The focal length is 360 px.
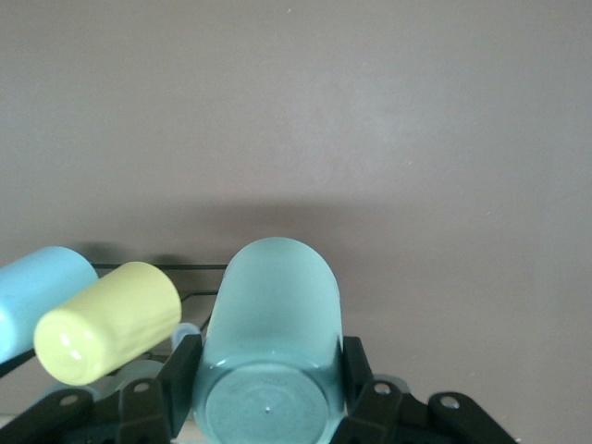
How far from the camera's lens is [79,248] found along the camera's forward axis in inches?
15.50

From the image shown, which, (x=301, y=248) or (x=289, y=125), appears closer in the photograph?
(x=301, y=248)

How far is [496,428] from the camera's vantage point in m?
0.10

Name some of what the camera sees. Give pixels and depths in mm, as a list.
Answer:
- mint cup [269, 343]: 129 mm

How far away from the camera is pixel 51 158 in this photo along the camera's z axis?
379 millimetres

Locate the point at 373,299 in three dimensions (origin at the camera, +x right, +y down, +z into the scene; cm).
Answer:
(8.1, 8.2, 38.9)

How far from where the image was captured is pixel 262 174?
1.219 feet

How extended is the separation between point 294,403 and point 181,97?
0.33 m

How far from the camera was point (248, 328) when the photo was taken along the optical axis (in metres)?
0.14

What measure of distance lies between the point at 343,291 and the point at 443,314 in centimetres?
11.2

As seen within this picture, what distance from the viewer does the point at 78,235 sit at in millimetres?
391

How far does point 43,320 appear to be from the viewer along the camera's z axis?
8.90 inches

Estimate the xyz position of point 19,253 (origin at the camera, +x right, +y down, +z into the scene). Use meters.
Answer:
(-0.312, 0.034, 0.397)

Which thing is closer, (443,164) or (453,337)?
(443,164)

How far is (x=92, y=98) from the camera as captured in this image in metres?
0.37

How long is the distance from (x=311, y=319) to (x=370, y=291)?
0.25m

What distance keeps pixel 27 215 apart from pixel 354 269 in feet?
1.19

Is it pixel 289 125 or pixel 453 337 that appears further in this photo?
pixel 453 337
